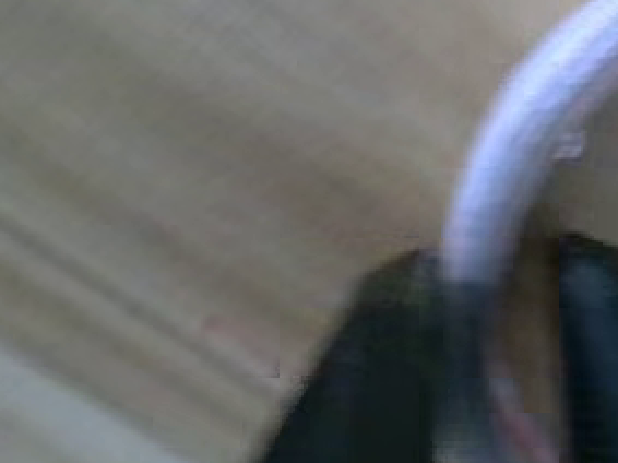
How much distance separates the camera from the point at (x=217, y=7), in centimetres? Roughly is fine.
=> The camera is 10 centimetres from the point at (x=217, y=7).
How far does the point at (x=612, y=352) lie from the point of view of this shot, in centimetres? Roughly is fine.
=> It's about 7 centimetres away.
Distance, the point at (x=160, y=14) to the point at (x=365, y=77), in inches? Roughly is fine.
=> It comes to 1 inch.
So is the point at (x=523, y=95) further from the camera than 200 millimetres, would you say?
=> no
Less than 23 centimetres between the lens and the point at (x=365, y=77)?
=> yes
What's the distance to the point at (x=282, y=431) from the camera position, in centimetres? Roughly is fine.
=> That's 7 centimetres.
